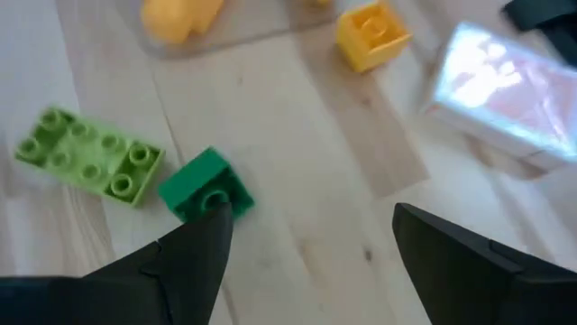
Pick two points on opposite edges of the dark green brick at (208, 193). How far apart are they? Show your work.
True size ~ 3.4 cm
Endpoints: (178, 217), (236, 173)
Size in pixels = sqrt((236 - 178)**2 + (217 - 173)**2) = 73 px
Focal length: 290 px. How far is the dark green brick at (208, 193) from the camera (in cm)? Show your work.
Depth = focal length * true size / size in pixels = 290 * 3.4 / 73 = 13.5 cm
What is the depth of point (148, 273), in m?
0.058
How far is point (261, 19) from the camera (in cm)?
19.7
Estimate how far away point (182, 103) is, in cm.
17.2
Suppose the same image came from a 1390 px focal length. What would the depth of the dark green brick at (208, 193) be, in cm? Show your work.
Depth = focal length * true size / size in pixels = 1390 * 3.4 / 73 = 64.7 cm
